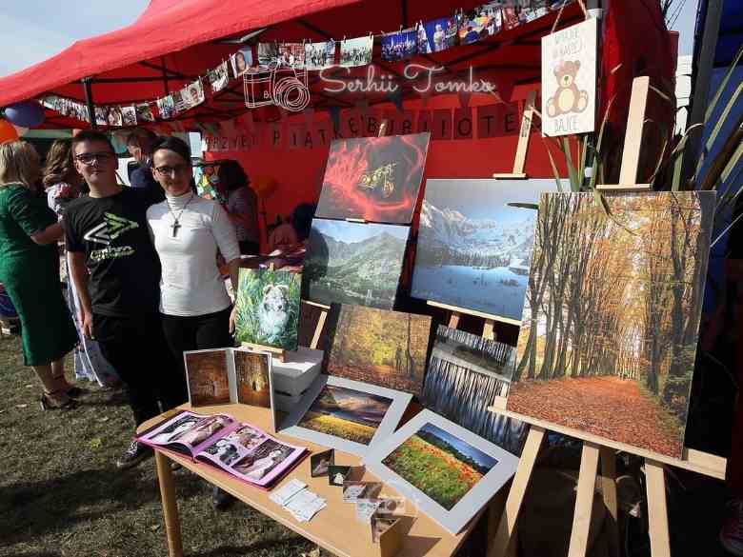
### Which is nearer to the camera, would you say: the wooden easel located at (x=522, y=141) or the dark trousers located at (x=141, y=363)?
The wooden easel

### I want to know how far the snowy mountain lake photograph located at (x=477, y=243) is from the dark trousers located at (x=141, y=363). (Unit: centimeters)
155 cm

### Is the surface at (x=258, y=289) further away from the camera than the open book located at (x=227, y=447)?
Yes

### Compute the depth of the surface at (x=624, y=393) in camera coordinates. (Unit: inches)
50 in

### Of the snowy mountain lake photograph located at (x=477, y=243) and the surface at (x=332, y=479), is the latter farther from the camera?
No

